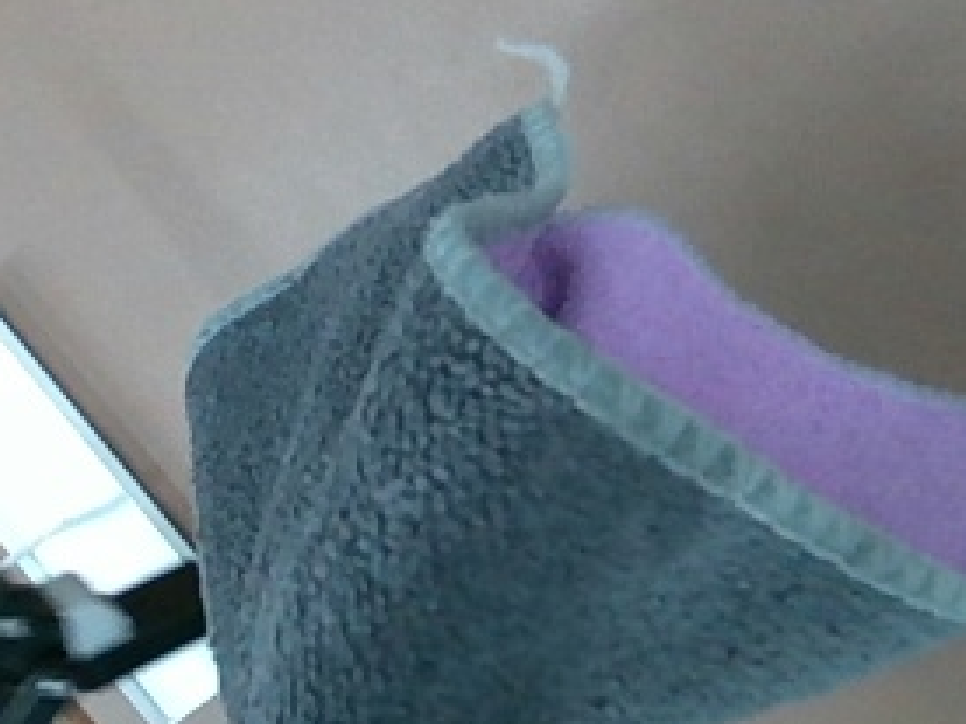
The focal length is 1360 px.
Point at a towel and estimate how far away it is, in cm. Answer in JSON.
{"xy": [547, 512], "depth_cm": 11.3}
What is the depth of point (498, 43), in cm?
49.8
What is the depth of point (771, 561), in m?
0.11
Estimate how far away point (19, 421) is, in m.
0.68
